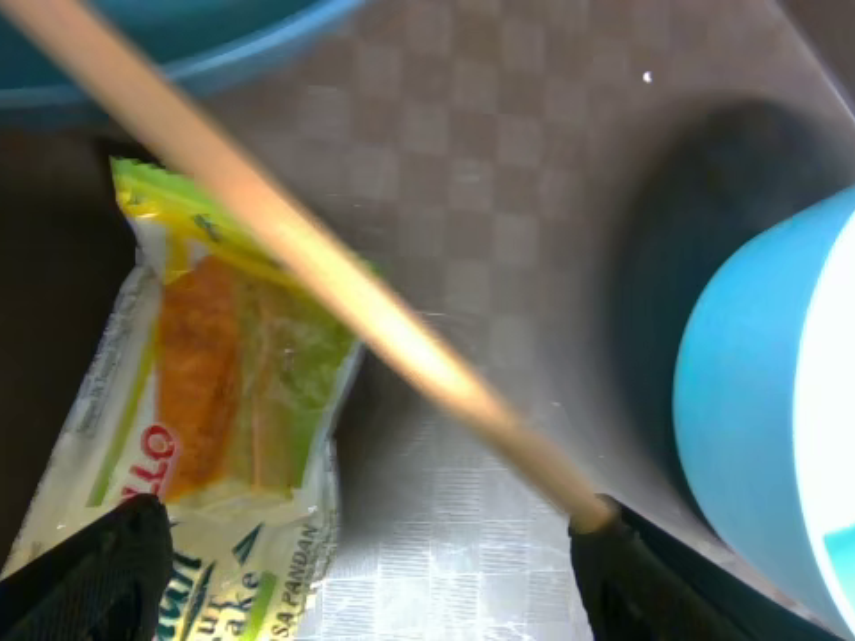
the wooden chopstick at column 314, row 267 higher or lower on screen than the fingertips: higher
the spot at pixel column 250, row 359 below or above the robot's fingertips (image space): above
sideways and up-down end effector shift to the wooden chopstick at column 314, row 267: left by 0.01m; up by 0.05m
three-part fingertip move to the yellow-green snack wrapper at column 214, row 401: left by 0.03m; up by 0.01m; forward by 0.03m
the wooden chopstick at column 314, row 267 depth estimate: 0.07m
